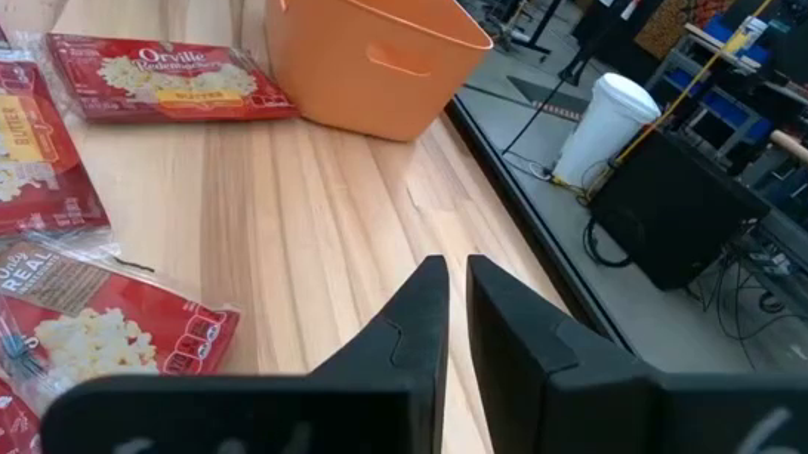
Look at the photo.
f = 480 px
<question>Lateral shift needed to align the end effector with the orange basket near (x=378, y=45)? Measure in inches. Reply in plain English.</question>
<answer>The left/right displacement of the orange basket near (x=378, y=45) relative to the tool tip is 1.6 in to the left.</answer>
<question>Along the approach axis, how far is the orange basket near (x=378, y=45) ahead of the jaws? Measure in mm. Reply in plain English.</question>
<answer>Along where the gripper points, the separation between its tips and the orange basket near (x=378, y=45) is 299 mm.</answer>
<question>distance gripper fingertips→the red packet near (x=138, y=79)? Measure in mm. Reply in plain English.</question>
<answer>Right now, the red packet near (x=138, y=79) is 331 mm from the gripper tips.</answer>
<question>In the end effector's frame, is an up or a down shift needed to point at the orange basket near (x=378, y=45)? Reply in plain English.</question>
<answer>In the tool frame, pointing straight at the orange basket near (x=378, y=45) requires the gripper to move up.</answer>
